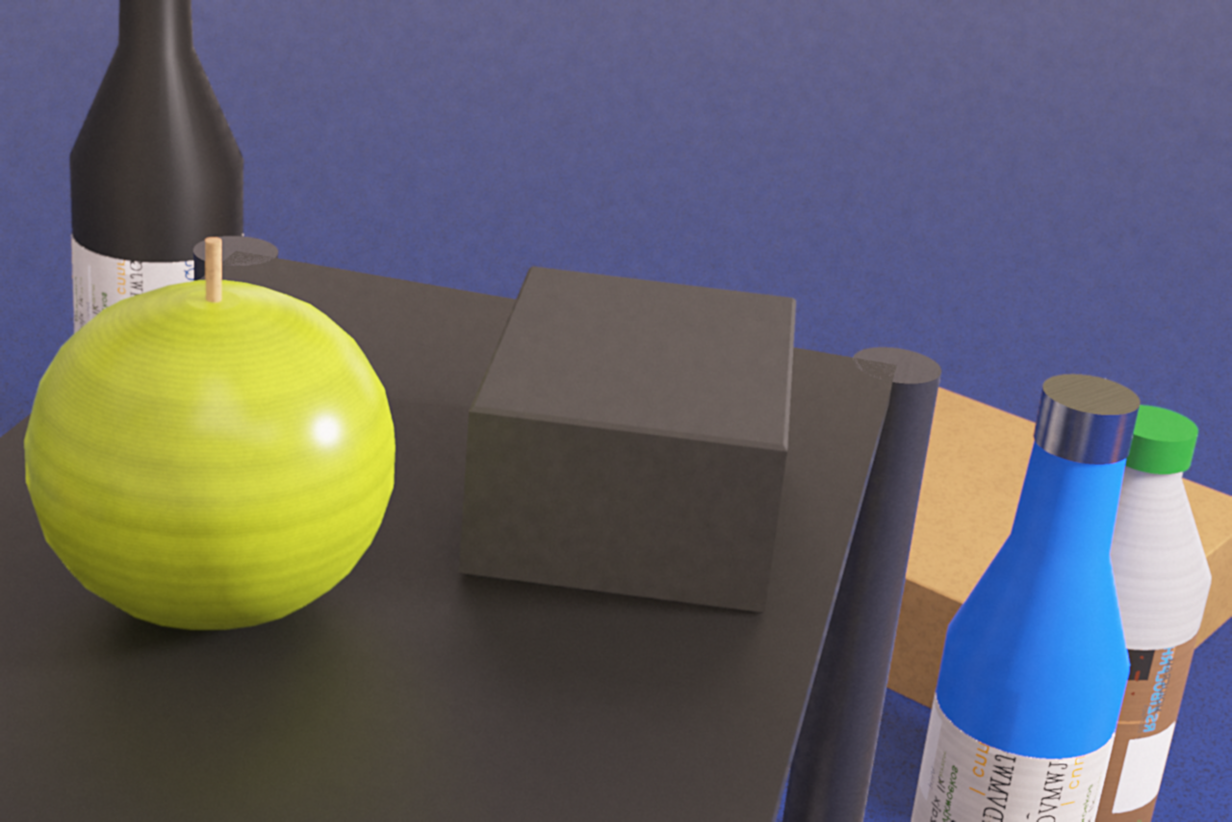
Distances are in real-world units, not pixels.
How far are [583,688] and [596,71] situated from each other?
58.44 inches

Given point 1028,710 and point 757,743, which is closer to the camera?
point 757,743

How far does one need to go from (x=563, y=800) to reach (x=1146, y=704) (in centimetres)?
46.8

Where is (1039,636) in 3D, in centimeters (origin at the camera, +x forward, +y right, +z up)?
(61.3, 13.4, -7.1)

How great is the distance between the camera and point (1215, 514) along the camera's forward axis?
924 millimetres

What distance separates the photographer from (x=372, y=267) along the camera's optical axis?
1.276 meters

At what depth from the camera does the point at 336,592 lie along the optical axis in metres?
0.340

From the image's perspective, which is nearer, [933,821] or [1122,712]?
[933,821]

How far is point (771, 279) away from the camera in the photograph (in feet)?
4.329

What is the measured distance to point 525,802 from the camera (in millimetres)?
290

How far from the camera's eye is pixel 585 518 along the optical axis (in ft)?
1.117

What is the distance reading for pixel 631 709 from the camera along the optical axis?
31.5 centimetres

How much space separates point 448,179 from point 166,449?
3.846ft

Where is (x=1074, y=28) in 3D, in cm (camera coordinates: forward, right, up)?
(208.9, 49.4, 41.2)

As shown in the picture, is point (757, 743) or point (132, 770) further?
point (757, 743)

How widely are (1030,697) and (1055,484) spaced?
0.069m

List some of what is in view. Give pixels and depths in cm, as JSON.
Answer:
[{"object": "bottle", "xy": [1039, 632], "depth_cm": 61.3}]

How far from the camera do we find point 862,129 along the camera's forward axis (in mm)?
1668
